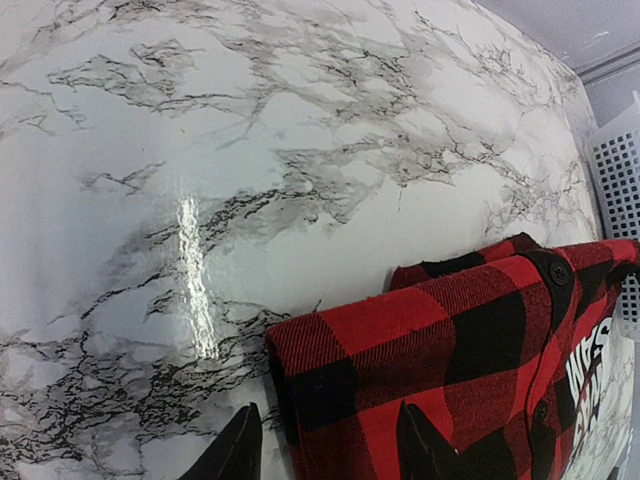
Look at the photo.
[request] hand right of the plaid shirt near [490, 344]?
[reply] no
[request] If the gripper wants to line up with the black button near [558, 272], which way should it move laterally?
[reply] right
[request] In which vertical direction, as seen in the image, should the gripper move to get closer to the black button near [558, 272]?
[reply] up
